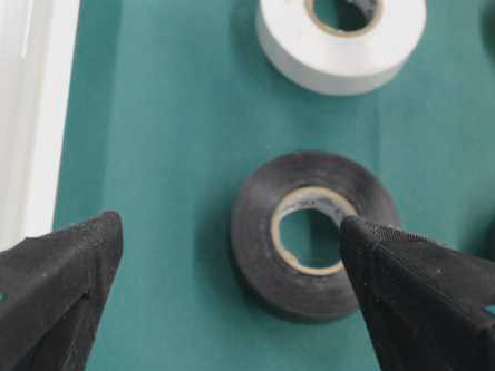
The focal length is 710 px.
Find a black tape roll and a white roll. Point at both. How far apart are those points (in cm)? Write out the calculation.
Black tape roll: pixel (328, 183), depth ≈ 29.0 cm
White roll: pixel (331, 60), depth ≈ 30.9 cm
Gap across the image ≈ 5.4 cm
Depth gap = 30.9 - 29.0 = 1.9 cm
Straight-line distance = √(gap across the image² + depth gap²) = √(5.4² + 1.9²) = 5.7 cm
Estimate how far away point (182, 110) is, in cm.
31.4
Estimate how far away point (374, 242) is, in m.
0.142
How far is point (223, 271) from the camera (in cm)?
29.2
